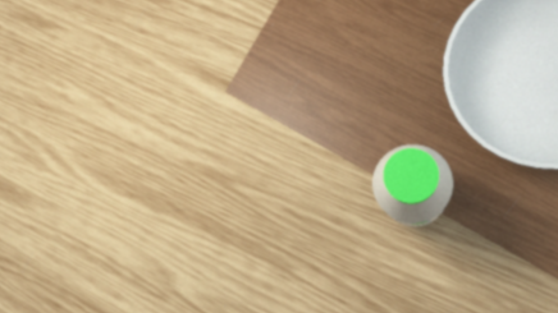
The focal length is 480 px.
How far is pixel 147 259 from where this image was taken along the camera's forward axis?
0.431 metres

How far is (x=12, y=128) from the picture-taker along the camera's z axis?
1.633 feet

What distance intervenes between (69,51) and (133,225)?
190 millimetres

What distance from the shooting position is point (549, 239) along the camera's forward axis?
340 mm

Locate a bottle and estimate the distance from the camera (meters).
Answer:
[412, 184], 0.257 meters

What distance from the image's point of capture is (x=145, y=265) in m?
0.430

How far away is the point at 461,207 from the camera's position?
14.22 inches

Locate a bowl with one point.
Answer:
[557, 68]

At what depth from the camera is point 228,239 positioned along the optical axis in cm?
41.2

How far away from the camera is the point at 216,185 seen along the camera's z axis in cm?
42.4

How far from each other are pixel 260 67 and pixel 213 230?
14.9cm

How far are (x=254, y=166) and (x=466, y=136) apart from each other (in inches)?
6.94

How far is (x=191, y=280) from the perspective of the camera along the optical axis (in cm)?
41.5

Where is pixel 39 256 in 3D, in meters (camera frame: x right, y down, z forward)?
(-0.226, 0.095, 0.464)

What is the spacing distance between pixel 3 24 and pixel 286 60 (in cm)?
31.3

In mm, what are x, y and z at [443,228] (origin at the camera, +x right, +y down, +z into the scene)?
(127, 55, 363)
